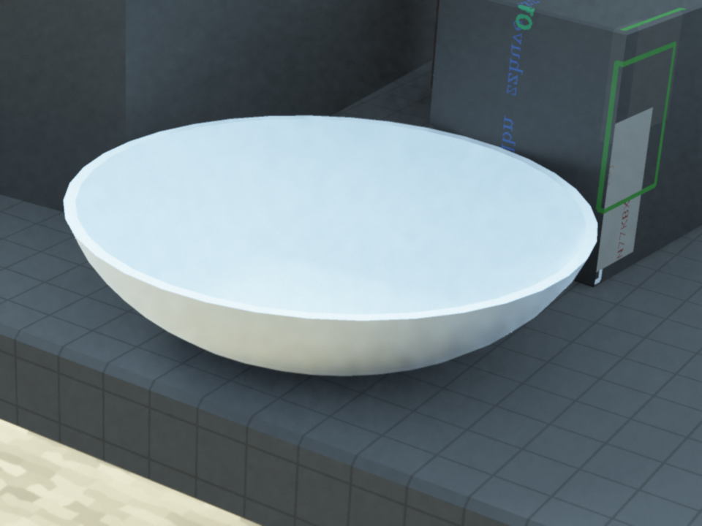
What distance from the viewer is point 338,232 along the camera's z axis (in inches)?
19.39

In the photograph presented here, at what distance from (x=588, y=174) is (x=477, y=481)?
0.125 m

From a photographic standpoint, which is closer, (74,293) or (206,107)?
(74,293)

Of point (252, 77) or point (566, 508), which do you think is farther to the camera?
point (252, 77)

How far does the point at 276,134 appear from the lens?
501 millimetres

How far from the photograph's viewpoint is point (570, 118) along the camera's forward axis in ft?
1.545

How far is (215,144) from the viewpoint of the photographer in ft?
1.617

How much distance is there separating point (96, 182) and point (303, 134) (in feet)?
0.247

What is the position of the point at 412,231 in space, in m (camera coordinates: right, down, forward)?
(0.018, -0.009, 0.490)

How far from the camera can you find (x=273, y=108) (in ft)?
1.869

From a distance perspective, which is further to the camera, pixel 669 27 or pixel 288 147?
pixel 288 147

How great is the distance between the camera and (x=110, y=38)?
0.482m

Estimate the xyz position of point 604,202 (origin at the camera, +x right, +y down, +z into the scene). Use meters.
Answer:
(0.072, -0.017, 0.472)

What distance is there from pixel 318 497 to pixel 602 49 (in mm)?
152

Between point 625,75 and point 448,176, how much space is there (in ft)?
0.212

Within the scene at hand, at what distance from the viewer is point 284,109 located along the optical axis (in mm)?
577

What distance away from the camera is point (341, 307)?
453 millimetres
